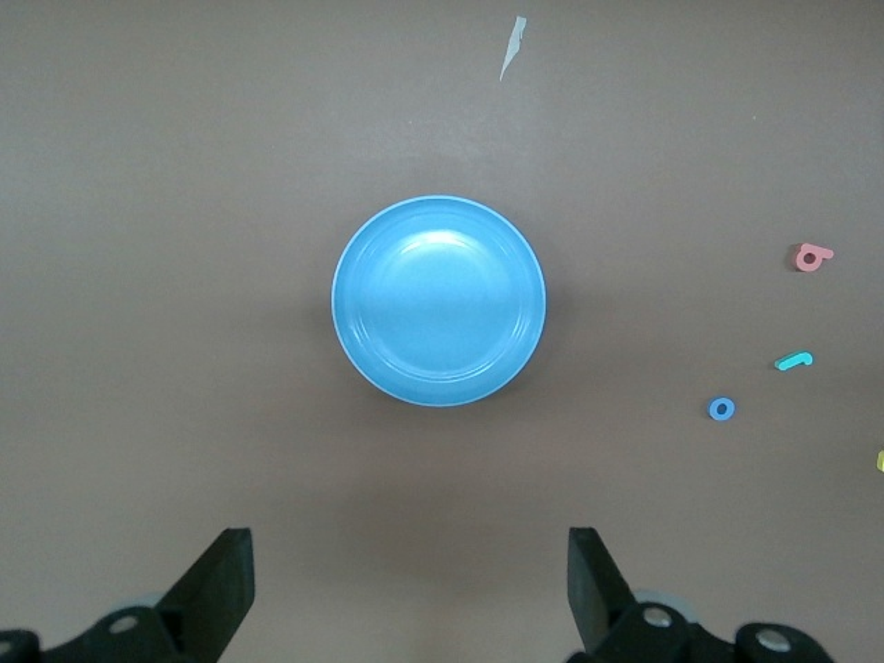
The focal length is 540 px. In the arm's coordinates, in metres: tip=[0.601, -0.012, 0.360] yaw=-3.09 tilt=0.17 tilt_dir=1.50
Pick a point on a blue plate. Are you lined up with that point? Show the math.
Blue plate: at (438, 303)
Going straight down, the gripper lands at: (442, 306)
Error right in the picture ≈ -0.004 m
Error up in the picture ≈ 0.004 m
Picture right, in the arm's axes = (cos(yaw), sin(yaw)) = (cos(-3.09), sin(-3.09)) = (-0.999, -0.052)
Picture up, in the arm's axes = (-sin(yaw), cos(yaw)) = (0.052, -0.999)
Move = error right * picture right + error up * picture up = -0.004 * (-0.999, -0.052) + 0.004 * (0.052, -0.999) = (0.004, -0.004) m
Target = tip + move = (0.601, -0.012) + (0.004, -0.004) = (0.605, -0.016) m
Length of the move = sqrt(0.004^2 + (-0.004)^2) = 0.006 m
Lined up (within 0.02 m)? 0.006 < 0.02, so yes
